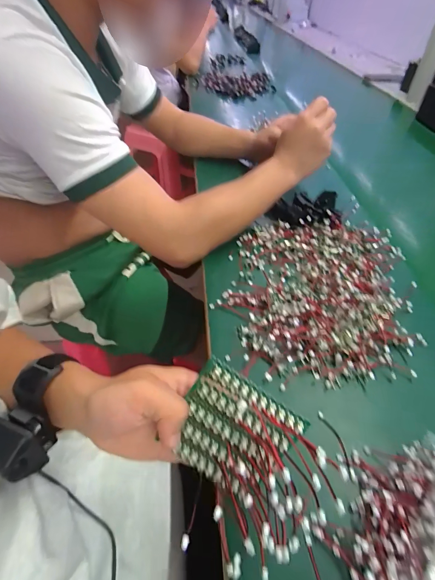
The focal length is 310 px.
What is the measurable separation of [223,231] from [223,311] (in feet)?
0.410

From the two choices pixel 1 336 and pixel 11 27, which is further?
pixel 11 27

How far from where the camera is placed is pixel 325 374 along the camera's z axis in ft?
1.086

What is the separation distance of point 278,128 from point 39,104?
41.4 cm

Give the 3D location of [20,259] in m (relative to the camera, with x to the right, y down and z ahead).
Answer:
(-0.381, -0.060, 0.599)

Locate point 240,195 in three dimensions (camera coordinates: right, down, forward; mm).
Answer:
(35, -141, 461)

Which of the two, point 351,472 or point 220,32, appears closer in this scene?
point 351,472

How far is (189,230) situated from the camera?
1.437ft

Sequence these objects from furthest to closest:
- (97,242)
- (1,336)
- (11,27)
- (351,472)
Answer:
(97,242) > (11,27) > (1,336) > (351,472)

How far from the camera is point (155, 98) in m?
0.668

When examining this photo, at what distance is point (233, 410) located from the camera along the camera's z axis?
0.220 meters

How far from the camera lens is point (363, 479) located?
265 millimetres

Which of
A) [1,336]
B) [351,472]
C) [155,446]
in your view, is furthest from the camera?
[1,336]

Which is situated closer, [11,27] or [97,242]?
[11,27]

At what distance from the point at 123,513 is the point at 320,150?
0.554 metres

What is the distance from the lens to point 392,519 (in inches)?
9.30

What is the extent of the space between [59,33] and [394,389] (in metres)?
0.572

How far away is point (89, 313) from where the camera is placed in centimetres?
62.9

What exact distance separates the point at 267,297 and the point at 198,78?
1.106 m

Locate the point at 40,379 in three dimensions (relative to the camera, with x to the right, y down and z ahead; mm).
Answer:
(-147, 74, 257)

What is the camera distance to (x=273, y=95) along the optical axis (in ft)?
3.660

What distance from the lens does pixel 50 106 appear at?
0.347 metres

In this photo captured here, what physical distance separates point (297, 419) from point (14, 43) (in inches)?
18.45
